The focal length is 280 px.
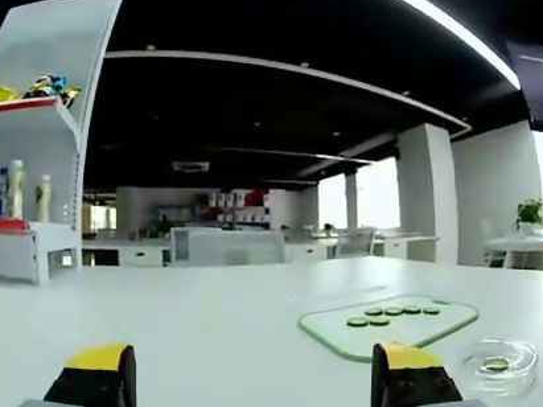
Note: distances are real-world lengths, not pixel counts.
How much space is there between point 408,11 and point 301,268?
8.534ft

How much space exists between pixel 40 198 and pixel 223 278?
2.316 feet

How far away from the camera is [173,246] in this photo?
215.1 centimetres

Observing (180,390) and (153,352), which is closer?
(180,390)

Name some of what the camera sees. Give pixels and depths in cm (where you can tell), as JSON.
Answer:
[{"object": "white display shelf", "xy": [17, 186], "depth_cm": 53.5}, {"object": "pale green cutting board", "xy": [389, 323], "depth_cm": 36.8}, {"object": "petri dish", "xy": [498, 361]}, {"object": "white table", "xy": [217, 338], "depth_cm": 35.0}]

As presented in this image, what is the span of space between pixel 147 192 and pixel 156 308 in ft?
17.721

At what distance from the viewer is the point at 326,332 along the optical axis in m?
0.358

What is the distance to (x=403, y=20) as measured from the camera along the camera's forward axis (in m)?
2.118

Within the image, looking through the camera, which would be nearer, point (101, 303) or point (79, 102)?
point (101, 303)

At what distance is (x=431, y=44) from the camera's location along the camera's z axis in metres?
2.374

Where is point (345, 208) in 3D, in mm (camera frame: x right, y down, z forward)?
(1645, 97, 6072)

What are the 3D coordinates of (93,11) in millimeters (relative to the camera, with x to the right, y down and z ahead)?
(-835, -945, 901)

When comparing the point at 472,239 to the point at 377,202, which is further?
the point at 377,202

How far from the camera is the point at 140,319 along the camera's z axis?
1.331ft

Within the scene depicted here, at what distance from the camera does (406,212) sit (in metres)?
4.507

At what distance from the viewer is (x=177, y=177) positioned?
5.687m

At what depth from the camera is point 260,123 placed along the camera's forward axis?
455.8 centimetres

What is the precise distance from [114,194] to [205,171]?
2.102 m
